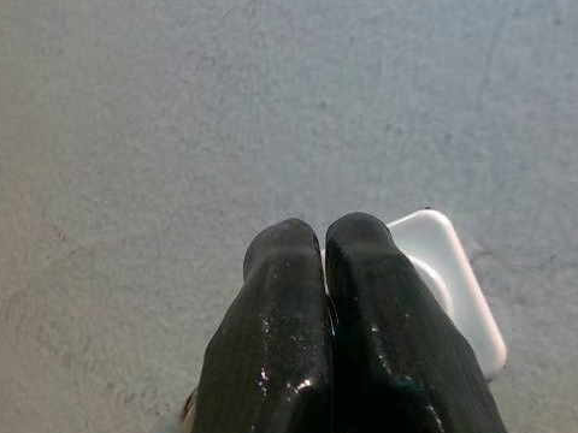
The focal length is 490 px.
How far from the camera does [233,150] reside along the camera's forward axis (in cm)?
16.3

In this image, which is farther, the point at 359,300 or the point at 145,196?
the point at 145,196

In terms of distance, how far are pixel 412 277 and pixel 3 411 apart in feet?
0.68

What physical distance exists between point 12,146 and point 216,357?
205mm

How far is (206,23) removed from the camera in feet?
0.57

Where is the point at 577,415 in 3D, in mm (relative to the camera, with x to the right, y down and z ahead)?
(64, 44, 109)

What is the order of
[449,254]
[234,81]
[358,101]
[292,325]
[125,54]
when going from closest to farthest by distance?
[292,325] < [449,254] < [358,101] < [234,81] < [125,54]

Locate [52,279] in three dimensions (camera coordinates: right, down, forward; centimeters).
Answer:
(-9.8, 2.6, 20.0)

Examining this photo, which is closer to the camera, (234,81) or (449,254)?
(449,254)

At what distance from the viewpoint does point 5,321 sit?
211mm

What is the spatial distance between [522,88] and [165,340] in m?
0.13

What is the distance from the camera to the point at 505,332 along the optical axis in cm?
11.6

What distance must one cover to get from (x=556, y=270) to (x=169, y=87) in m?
0.14

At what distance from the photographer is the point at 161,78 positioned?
183 mm

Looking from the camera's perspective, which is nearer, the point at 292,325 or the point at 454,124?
the point at 292,325

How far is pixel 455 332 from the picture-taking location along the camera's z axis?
0.219ft

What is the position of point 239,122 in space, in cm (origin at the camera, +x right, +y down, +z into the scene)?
(-1.7, -3.2, 16.3)

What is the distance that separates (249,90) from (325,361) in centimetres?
11.9

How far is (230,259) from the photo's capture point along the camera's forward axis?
158 mm

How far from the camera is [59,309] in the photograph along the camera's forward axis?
0.642 ft

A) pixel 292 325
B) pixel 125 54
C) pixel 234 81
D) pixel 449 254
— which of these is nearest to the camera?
pixel 292 325

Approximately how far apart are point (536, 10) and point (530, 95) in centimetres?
2.2

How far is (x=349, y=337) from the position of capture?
67 millimetres
